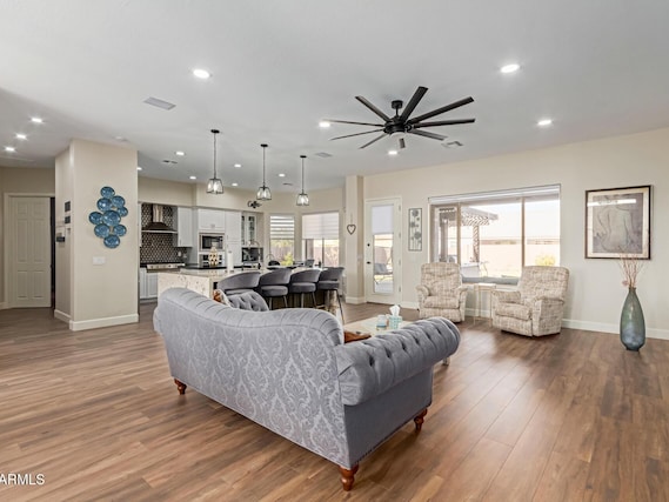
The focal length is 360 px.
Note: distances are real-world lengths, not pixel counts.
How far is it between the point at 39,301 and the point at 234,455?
26.2 ft

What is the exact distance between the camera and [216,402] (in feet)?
9.77

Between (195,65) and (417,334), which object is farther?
(195,65)

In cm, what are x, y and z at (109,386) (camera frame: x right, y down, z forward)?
(-206, 124, 334)

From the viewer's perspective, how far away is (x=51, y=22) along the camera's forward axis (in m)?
2.71

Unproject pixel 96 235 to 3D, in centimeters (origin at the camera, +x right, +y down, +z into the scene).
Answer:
(-377, -24, 579)

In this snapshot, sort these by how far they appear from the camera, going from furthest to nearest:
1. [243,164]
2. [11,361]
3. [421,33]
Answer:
[243,164]
[11,361]
[421,33]

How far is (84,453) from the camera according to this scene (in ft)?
7.41

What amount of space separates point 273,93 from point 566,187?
15.6 ft

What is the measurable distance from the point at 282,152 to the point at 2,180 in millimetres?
6106

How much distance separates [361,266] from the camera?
841cm

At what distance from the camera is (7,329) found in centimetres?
562

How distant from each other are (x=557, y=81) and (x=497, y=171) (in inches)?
117

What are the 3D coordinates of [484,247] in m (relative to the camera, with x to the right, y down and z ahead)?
(2.88, -0.07, 6.90)

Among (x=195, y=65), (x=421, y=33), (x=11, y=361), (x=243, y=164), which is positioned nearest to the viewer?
(x=421, y=33)

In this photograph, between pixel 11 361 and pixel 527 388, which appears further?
pixel 11 361

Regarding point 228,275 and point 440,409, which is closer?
point 440,409

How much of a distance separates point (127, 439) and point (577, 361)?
173 inches

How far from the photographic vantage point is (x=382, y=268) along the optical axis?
8.19 meters

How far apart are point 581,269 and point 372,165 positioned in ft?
13.2

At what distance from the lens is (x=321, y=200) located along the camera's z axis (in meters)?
10.0

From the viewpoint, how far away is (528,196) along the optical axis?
20.9 ft

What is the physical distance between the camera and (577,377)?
351 centimetres
